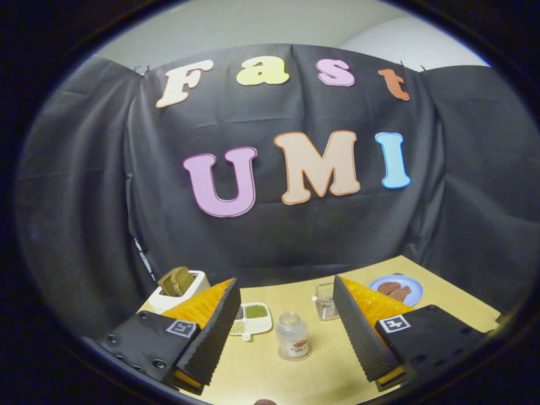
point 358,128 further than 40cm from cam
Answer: yes
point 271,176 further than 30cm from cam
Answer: yes
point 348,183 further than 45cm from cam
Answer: yes
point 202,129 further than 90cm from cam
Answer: no
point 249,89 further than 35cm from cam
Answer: yes
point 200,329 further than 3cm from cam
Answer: yes
